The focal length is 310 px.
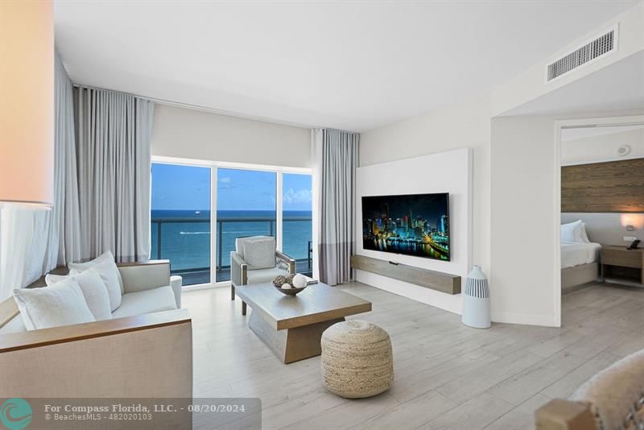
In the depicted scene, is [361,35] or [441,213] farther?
[441,213]

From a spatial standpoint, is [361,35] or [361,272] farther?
[361,272]

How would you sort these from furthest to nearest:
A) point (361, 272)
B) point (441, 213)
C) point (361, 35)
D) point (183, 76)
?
point (361, 272) → point (441, 213) → point (183, 76) → point (361, 35)

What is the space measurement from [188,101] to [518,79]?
12.5ft

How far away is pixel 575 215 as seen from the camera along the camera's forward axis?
6.34 meters

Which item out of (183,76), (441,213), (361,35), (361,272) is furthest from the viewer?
(361,272)

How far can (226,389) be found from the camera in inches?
86.2

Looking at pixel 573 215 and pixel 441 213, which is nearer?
pixel 441 213

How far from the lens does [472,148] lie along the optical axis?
369 centimetres

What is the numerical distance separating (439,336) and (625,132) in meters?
4.99

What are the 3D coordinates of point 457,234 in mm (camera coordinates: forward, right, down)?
(3785, 1670, 243)

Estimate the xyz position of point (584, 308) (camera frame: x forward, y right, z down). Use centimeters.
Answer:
(408, 349, 123)

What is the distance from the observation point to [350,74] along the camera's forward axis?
3156 millimetres

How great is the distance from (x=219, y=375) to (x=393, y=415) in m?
1.32

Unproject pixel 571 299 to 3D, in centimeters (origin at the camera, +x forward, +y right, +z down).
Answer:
(454, 367, 124)

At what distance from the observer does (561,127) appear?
10.9 feet

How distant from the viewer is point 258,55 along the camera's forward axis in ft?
9.14

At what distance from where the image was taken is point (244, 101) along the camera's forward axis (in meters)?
3.96

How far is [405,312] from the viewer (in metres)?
3.83

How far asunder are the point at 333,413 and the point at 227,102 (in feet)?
12.0

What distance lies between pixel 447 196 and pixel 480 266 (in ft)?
2.99

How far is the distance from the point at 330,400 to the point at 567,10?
311 centimetres

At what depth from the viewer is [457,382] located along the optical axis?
2246 millimetres
